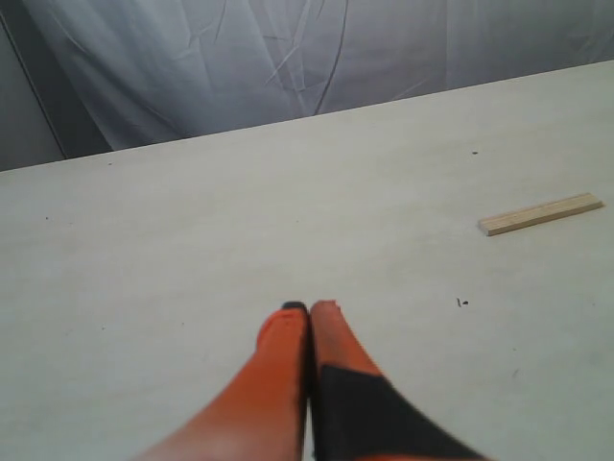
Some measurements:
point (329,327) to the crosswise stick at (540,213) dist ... 38.0 cm
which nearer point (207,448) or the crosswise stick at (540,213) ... point (207,448)
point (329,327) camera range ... 10.0 cm
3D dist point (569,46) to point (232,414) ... 93.6 cm
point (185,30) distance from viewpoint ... 74.0 cm
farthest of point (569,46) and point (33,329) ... point (569,46)
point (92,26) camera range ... 75.2 cm
